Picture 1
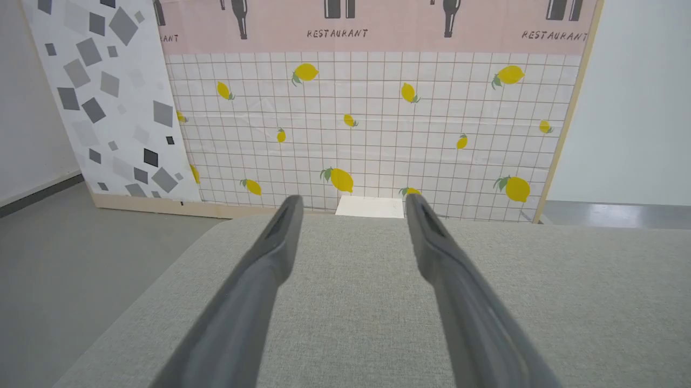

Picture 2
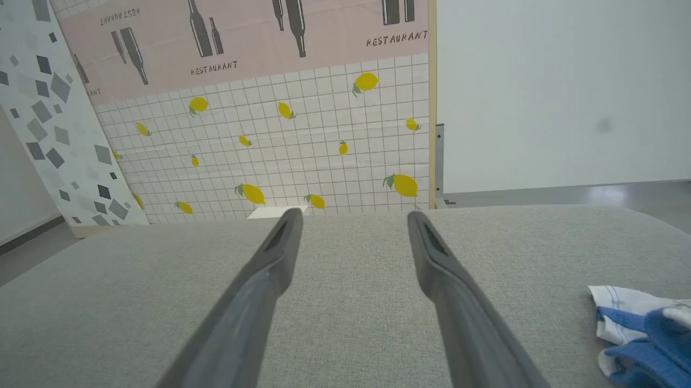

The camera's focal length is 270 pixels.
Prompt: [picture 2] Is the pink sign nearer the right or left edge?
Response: left

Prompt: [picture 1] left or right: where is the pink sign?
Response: left

